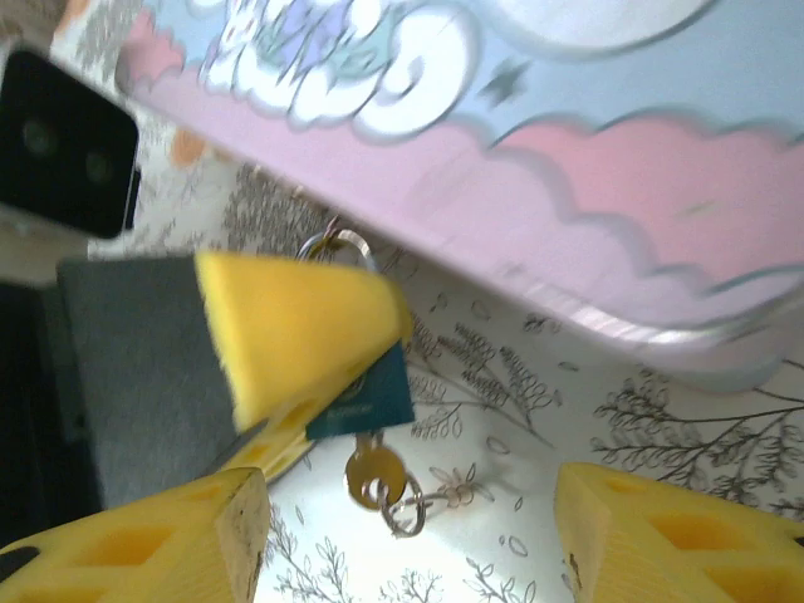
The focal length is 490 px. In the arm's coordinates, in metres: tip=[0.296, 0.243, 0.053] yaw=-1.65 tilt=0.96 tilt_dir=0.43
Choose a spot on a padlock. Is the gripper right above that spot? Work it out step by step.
Padlock: at (364, 400)
Where the gripper would land: (498, 486)
Error right in the picture ≈ -0.010 m
Error up in the picture ≈ 0.018 m
Picture right, in the arm's axes = (cos(yaw), sin(yaw)) = (cos(-1.65), sin(-1.65)) = (-0.079, -0.997)
Picture up, in the arm's axes = (-sin(yaw), cos(yaw)) = (0.997, -0.079)
Move = error right × picture right + error up × picture up = -0.010 × (-0.079, -0.997) + 0.018 × (0.997, -0.079) = (0.019, 0.009) m
Target = tip + move = (0.296, 0.243) + (0.019, 0.009) = (0.315, 0.252) m
Length of the move = √(0.019² + 0.009²) = 0.021 m
Lined up (within 0.02 m)? 0.021 ≥ 0.02, so no
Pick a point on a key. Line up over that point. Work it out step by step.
Key: at (374, 478)
Where the gripper would land: (498, 486)
Error right in the picture ≈ -0.013 m
Error up in the picture ≈ 0.003 m
Picture right, in the arm's axes = (cos(yaw), sin(yaw)) = (cos(-1.65), sin(-1.65)) = (-0.079, -0.997)
Picture up, in the arm's axes = (-sin(yaw), cos(yaw)) = (0.997, -0.079)
Move = error right × picture right + error up × picture up = -0.013 × (-0.079, -0.997) + 0.003 × (0.997, -0.079) = (0.004, 0.013) m
Target = tip + move = (0.296, 0.243) + (0.004, 0.013) = (0.300, 0.256) m
Length of the move = √(0.004² + 0.013²) = 0.014 m
Lined up already (within 0.02 m)? 0.014 < 0.02, so yes
